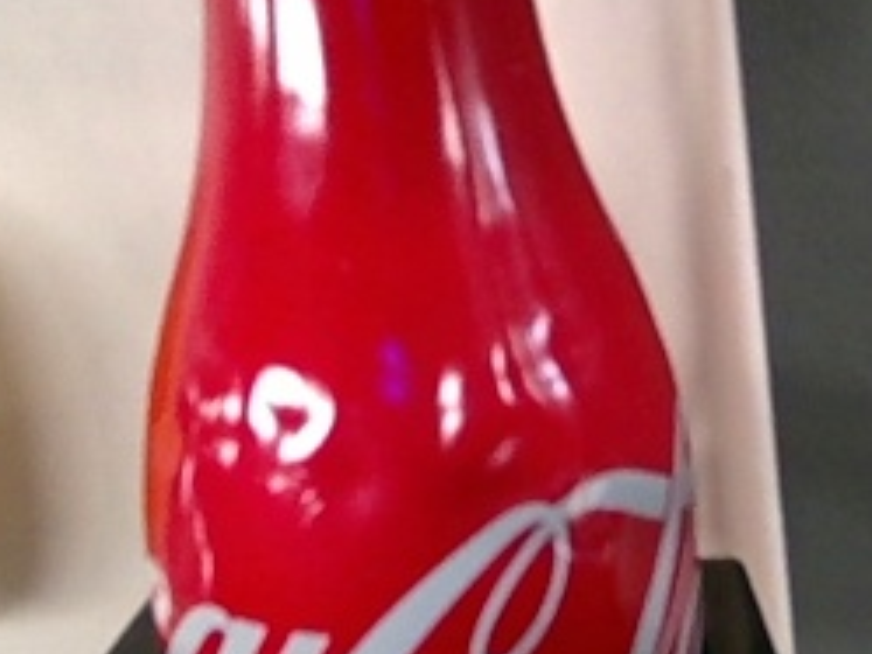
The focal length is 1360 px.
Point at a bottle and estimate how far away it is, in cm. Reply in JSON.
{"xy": [407, 264], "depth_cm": 10.9}
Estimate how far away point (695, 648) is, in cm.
12.8
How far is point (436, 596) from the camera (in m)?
0.11
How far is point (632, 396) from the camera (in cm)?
11.8
